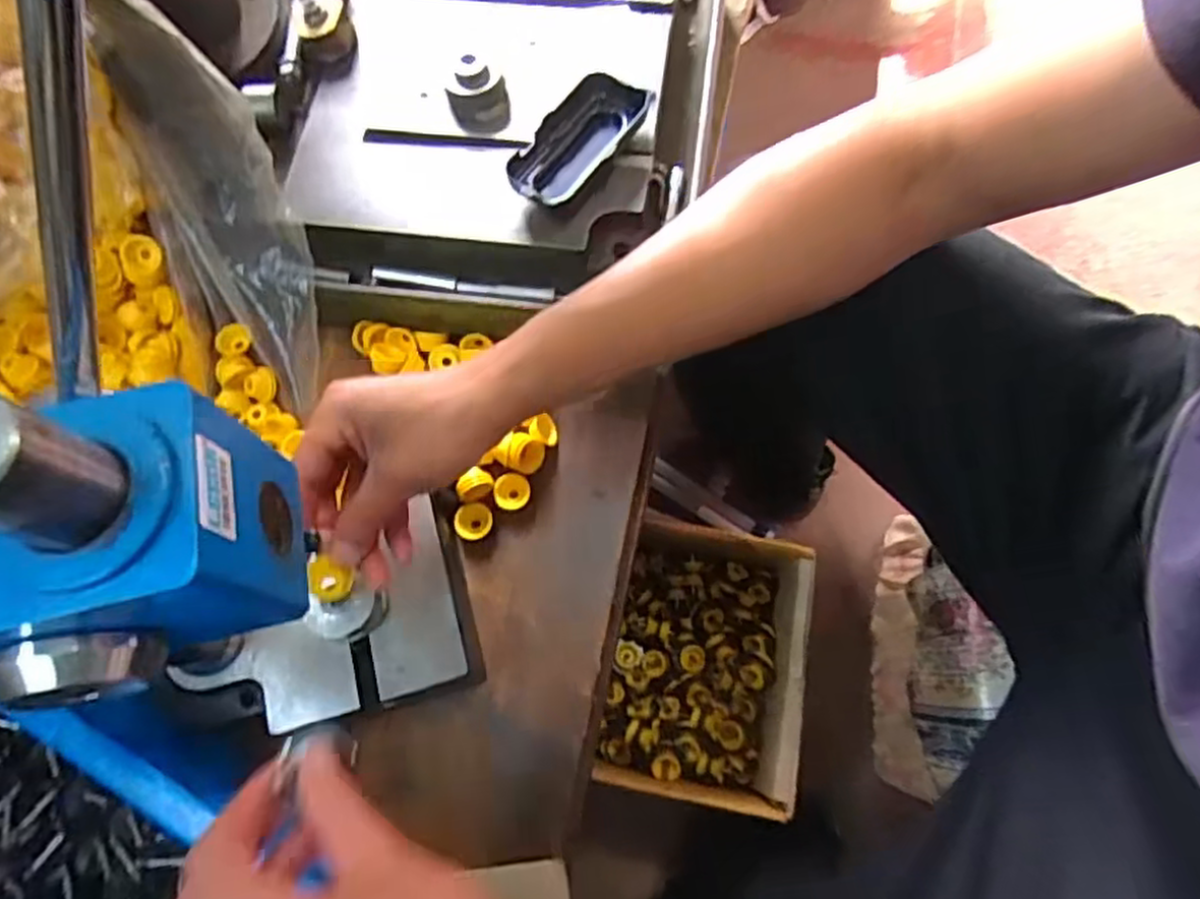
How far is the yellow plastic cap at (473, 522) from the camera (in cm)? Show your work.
Opposite edges: (453, 521), (494, 521)
Physical size ≈ 2.8 cm
Size in the image = 494 - 453 = 41 px
Focal length ≈ 720 px
Depth = focal length · physical size / size in the image = 720 · 2.8 / 41 = 49.2 cm
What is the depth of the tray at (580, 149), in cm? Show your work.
Opposite edges: (629, 85), (524, 197)
Physical size ≈ 10.4 cm
Size in the image = √((629 - 524)² + (197 - 85)²) = 154 px
Depth = focal length · physical size / size in the image = 720 · 10.4 / 154 = 48.6 cm
